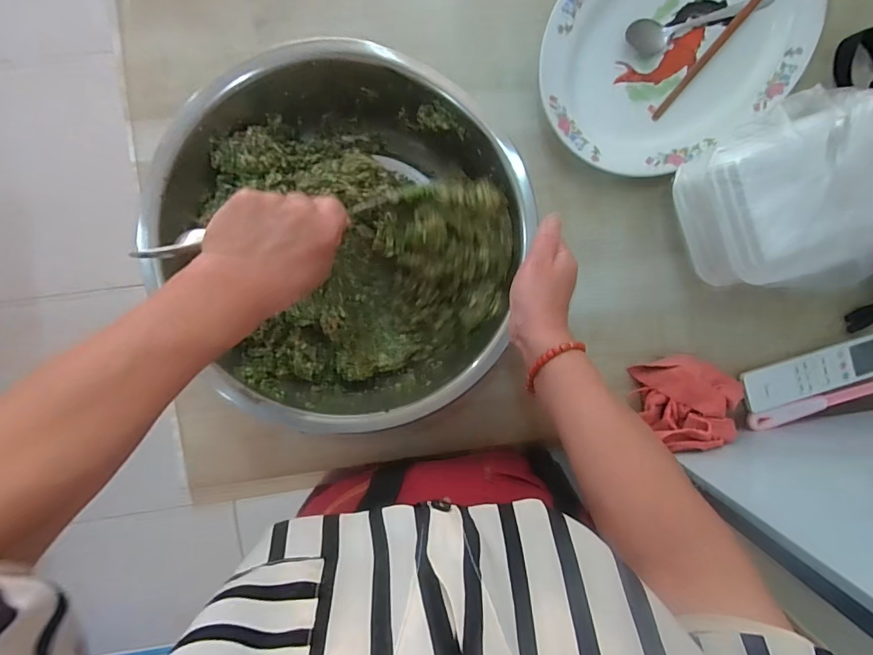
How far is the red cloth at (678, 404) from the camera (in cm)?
52.5
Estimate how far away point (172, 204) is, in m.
0.419
